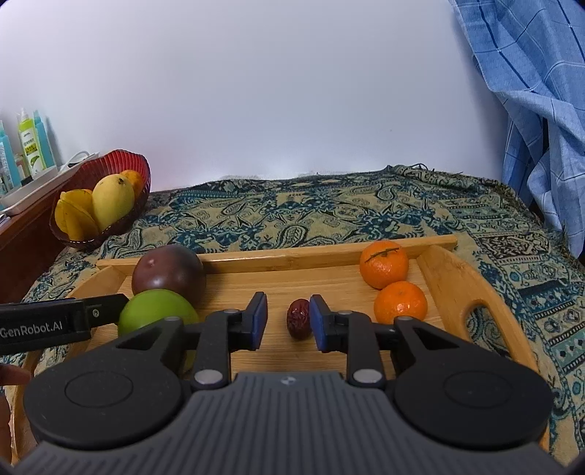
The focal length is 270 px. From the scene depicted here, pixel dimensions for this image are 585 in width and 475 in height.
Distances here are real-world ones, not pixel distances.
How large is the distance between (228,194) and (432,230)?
31.4cm

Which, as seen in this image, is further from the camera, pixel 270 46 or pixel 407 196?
pixel 270 46

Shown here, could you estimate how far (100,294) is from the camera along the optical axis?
0.22m

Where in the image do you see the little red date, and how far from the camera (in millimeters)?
(299, 319), 175 millimeters

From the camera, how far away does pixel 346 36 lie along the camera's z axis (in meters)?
0.41

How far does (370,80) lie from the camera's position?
45.7cm

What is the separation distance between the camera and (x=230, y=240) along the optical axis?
1.026 feet

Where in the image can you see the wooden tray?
[444, 288]

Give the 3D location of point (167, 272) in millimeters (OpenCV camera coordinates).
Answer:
(-93, 30, 192)

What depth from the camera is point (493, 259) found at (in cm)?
22.1

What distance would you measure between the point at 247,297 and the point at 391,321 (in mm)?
115

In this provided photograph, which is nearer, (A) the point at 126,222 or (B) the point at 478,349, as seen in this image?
(B) the point at 478,349

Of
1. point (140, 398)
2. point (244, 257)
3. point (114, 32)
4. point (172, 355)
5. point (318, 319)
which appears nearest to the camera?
point (140, 398)

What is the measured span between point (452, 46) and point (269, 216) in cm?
51.8

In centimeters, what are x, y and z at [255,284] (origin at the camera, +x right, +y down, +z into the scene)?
(-3.0, 4.4, 22.9)

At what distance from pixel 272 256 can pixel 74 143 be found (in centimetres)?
71.0

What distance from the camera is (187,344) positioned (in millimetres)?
84

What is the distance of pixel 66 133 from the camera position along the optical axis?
52.8 cm

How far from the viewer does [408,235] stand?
0.28m
